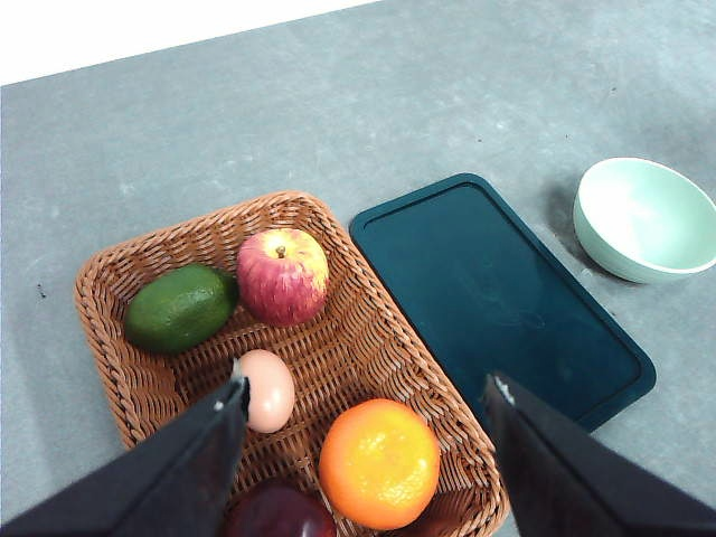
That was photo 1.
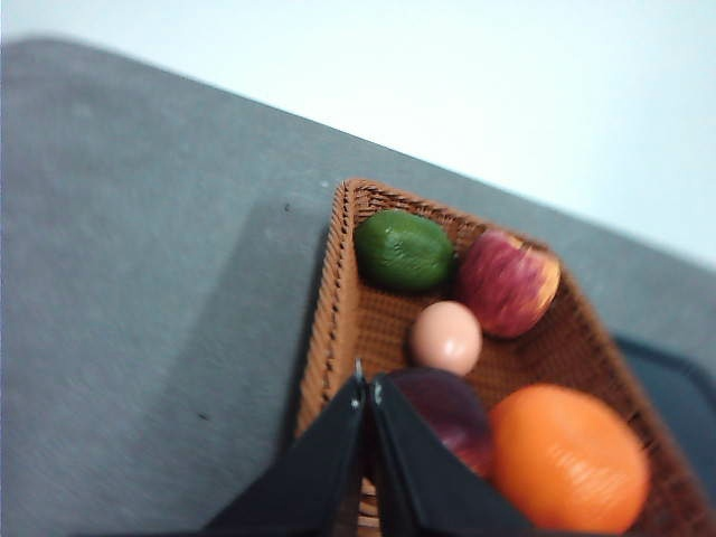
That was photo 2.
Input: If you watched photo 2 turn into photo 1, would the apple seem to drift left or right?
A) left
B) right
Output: A
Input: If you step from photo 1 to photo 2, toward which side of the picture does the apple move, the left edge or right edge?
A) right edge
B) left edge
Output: A
